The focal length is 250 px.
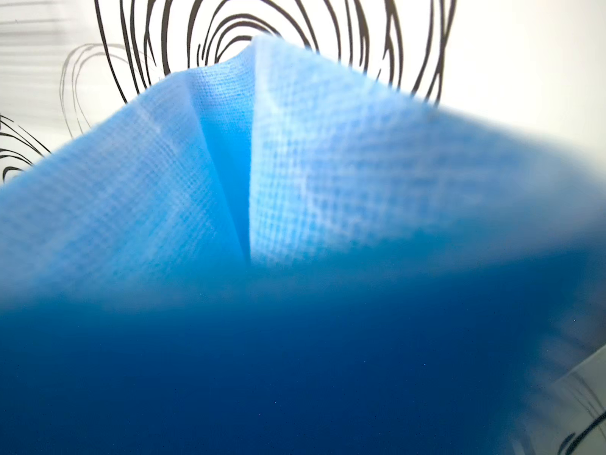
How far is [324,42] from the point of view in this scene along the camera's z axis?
7.89 inches

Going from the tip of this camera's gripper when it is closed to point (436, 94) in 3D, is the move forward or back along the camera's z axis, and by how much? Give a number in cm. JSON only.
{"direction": "forward", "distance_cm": 10.7}

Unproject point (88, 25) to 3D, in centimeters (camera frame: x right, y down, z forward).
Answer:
(-21.9, -19.2, 23.4)

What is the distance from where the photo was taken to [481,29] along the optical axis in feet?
0.584

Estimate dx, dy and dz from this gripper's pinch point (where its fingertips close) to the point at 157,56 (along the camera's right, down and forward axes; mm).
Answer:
(-133, -208, 140)

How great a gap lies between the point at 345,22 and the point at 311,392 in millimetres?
220

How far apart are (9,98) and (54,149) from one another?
0.079 metres

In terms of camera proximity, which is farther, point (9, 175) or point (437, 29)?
point (9, 175)

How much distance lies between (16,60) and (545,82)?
21.00 inches

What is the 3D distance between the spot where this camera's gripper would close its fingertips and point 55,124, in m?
0.438

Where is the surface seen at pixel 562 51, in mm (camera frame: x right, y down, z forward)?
(159, -101, 176)

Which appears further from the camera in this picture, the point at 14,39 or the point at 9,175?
the point at 9,175

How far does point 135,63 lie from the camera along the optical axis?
243 millimetres

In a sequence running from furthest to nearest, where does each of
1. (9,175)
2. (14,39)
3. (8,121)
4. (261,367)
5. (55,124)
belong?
(9,175) → (8,121) → (55,124) → (14,39) → (261,367)

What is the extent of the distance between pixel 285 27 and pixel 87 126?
0.288 meters

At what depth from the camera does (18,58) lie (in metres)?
0.273

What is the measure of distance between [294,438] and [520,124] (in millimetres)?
238

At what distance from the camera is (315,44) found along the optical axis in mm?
202

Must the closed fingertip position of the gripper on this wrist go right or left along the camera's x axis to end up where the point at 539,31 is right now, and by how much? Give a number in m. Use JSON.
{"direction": "right", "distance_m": 0.154}

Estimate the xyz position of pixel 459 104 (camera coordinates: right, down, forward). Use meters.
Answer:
(0.114, -0.085, 0.202)

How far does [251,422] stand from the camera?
2.48 inches

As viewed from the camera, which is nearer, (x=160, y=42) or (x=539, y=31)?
(x=539, y=31)

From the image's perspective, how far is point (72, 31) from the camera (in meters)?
0.240

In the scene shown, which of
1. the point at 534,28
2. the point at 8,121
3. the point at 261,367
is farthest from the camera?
the point at 8,121

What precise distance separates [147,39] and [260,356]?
11.43 inches

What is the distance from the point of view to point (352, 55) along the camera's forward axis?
200mm

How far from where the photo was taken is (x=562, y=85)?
0.185 metres
